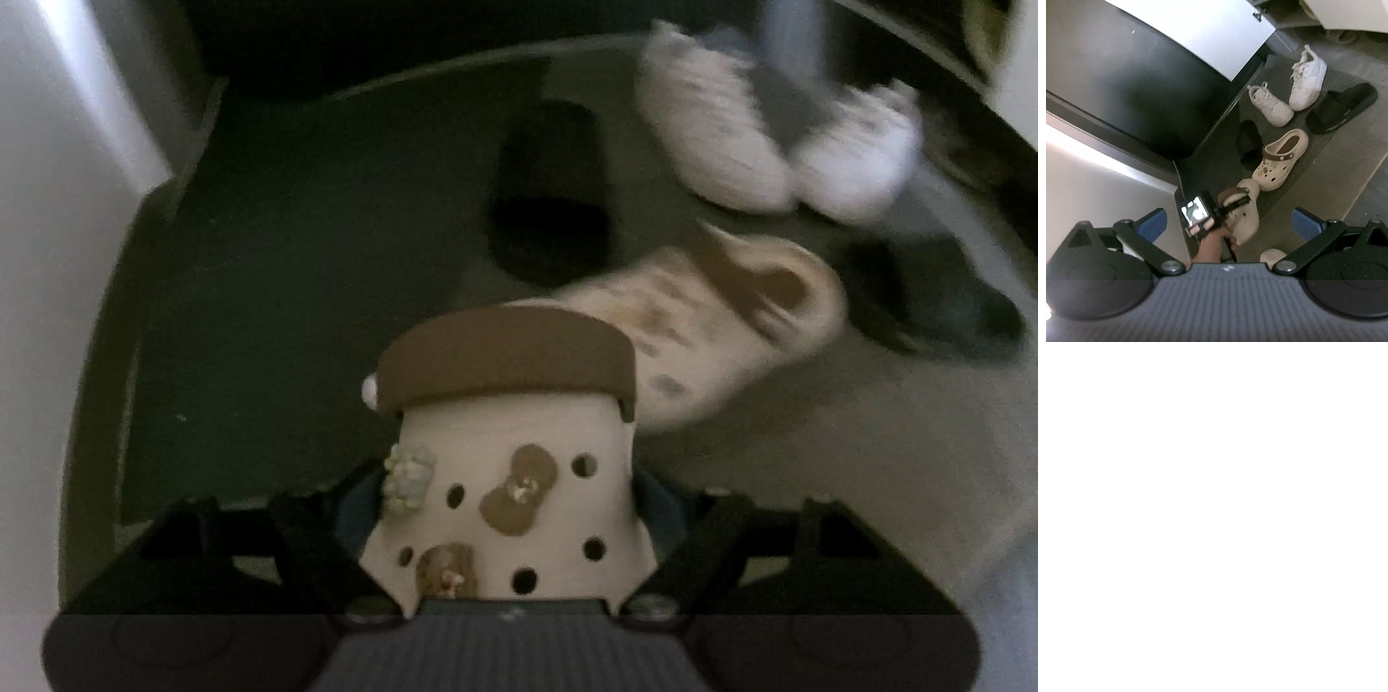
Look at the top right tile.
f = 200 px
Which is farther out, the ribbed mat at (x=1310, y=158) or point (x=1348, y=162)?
ribbed mat at (x=1310, y=158)
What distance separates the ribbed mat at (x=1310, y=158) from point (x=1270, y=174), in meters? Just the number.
0.147
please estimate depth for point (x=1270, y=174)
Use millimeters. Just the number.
635
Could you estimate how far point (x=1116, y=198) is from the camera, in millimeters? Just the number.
812
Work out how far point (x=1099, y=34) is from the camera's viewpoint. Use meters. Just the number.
0.720
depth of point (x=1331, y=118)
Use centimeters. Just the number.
53.0
